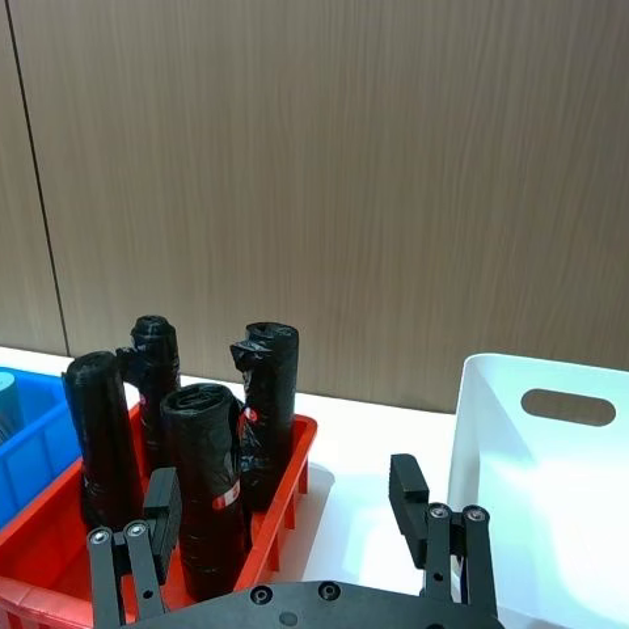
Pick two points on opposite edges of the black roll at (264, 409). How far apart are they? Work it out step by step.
Real size: about 16.5 cm
Opposite edges: (264, 323), (264, 509)
Size in pixels = 509 - 323 = 186 px
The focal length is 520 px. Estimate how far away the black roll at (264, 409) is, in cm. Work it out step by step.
Distance from the camera = focal length * real size / size in pixels = 520 * 16.5 / 186 = 46.1 cm
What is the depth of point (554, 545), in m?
0.42
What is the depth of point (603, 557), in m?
0.41
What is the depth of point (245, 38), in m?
0.54
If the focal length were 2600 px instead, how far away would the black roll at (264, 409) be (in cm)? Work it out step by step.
Distance from the camera = focal length * real size / size in pixels = 2600 * 16.5 / 186 = 230.6 cm
